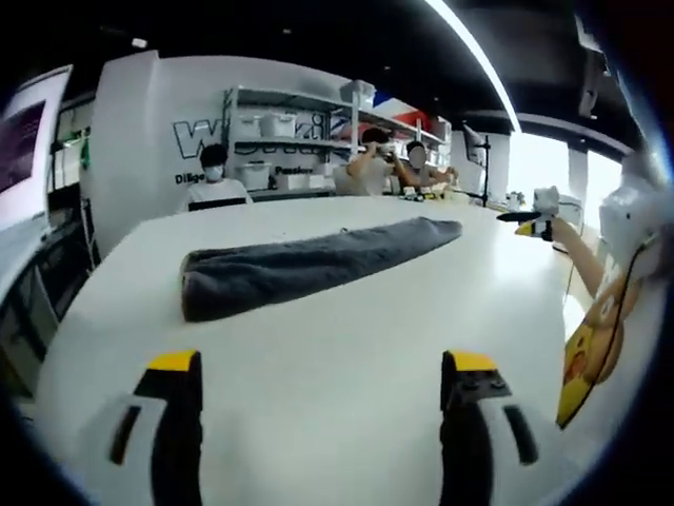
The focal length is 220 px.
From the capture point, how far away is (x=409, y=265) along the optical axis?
38.6cm

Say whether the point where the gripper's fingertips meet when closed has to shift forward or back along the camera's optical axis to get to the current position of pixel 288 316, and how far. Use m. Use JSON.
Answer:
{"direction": "forward", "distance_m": 0.114}

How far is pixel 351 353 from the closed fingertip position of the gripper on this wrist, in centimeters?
7.9

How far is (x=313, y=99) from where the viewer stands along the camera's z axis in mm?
2235

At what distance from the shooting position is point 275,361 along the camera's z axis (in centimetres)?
17.6

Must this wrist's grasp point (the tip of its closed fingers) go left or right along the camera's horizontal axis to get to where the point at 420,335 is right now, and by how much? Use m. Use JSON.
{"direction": "right", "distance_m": 0.094}

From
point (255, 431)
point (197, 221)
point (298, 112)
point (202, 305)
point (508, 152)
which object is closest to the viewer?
point (255, 431)

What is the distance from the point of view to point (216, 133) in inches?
77.16

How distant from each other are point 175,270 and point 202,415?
29.9 cm

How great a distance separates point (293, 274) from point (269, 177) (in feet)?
8.180

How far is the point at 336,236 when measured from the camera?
459 mm

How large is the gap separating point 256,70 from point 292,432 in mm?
3231

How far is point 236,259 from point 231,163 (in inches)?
90.95

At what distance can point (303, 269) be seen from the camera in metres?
0.303

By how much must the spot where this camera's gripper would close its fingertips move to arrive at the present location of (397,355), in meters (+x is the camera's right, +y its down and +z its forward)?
(0.061, 0.044, 0.062)

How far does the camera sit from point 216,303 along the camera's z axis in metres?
0.225

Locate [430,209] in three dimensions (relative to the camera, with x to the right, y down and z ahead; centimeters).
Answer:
(51.1, -23.8, 109.1)

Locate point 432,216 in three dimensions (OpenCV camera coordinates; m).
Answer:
(0.416, -0.159, 0.871)

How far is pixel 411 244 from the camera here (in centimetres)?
42.9

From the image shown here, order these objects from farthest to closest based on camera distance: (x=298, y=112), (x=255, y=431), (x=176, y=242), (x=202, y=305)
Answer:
(x=298, y=112) > (x=176, y=242) > (x=202, y=305) > (x=255, y=431)

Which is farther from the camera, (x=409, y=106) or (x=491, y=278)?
(x=409, y=106)

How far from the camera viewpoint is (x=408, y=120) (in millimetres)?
4043

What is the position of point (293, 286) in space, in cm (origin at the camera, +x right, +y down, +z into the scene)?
(-5.2, 4.1, 27.6)

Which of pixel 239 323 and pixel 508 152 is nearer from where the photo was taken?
pixel 239 323

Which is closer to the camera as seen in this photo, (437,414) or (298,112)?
(437,414)

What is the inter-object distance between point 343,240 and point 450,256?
234 mm

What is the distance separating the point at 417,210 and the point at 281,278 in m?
0.919
